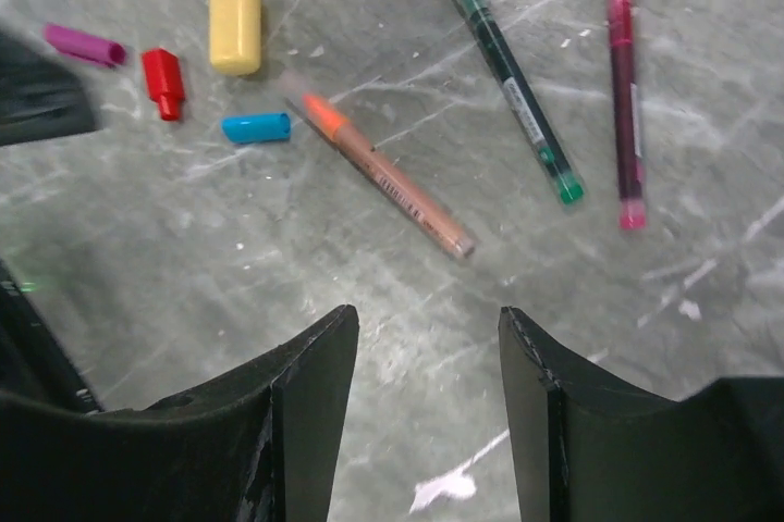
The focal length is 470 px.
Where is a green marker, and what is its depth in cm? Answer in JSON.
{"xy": [524, 103], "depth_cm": 19.9}
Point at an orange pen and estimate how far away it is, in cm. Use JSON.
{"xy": [331, 122], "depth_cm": 21.5}
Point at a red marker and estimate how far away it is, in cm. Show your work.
Location: (161, 64)
Edge pixels: (157, 48), (171, 119)
Span in the image = √((171 − 157)² + (119 − 48)²) = 72 px
True span ≈ 3.6 cm
Depth = focal length × true span ÷ span in the image = 470 × 3.6 ÷ 72 = 23.5 cm
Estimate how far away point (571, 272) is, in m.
0.203
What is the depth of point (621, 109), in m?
0.193
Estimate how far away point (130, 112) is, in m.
0.248
